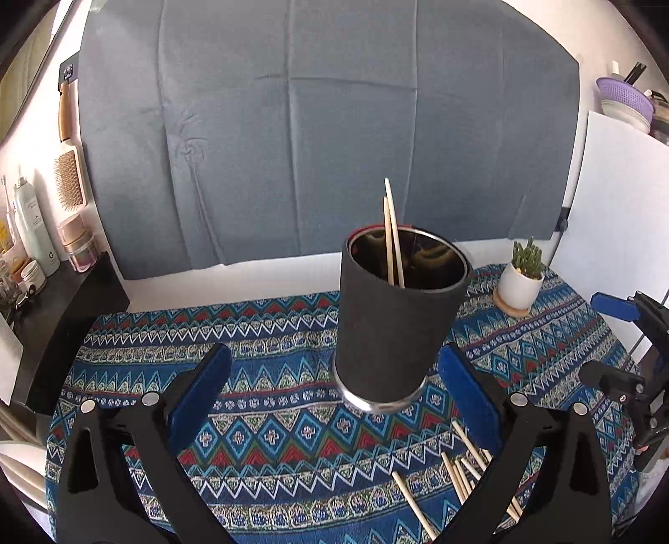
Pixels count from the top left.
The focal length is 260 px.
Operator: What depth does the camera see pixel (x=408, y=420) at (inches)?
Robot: That's 9 in.
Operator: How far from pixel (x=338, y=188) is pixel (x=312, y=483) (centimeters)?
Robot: That's roughly 41 cm.
